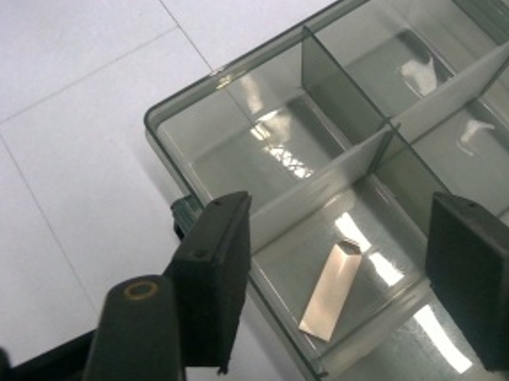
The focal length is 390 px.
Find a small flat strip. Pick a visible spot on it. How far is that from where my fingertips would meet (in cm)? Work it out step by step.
Where the fingertips would meet: at (334, 233), depth: about 11.2 cm
Small flat strip: at (332, 289), depth: about 14.2 cm
Ahead = object depth - fingertip depth = 14.2 - 11.2 = 3.0 cm
Right of the fingertips: about 0.2 cm
Down from the fingertips: about 2.3 cm
Distance = sqrt(ahead^2 + right^2 + down^2) = sqrt(3.0^2 + 0.2^2 + 2.3^2) = 3.8 cm
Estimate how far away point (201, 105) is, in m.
0.136
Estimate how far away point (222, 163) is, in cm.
16.1
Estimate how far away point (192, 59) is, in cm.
17.7
